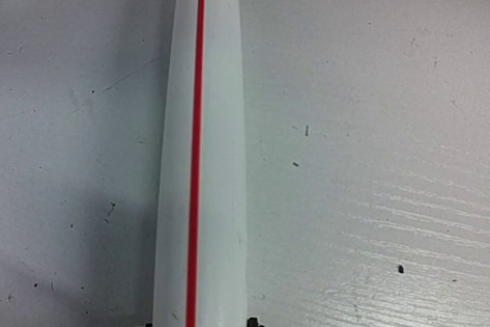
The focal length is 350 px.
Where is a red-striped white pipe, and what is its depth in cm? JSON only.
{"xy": [201, 240], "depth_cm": 9.1}
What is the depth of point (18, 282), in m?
0.11
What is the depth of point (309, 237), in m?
0.10
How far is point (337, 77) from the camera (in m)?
0.13
